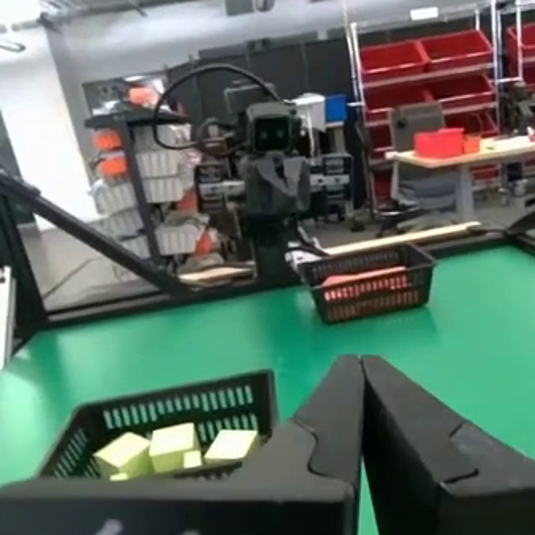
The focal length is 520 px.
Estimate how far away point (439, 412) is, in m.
0.08
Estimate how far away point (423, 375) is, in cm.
46.0
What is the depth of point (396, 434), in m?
0.07
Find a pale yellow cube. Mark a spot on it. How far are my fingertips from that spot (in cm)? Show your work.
Where the fingertips would meet: pixel (360, 376), depth ≈ 10.9 cm
Pale yellow cube: pixel (173, 440), depth ≈ 35.4 cm
Forward = object depth − fingertip depth = 35.4 − 10.9 = 24.5 cm
Right of the fingertips ≈ -10.5 cm
Down from the fingertips ≈ 8.6 cm
Straight-line distance = √(forward² + right² + down²) = √(24.5² + (-10.5)² + 8.6²) = 28.0 cm
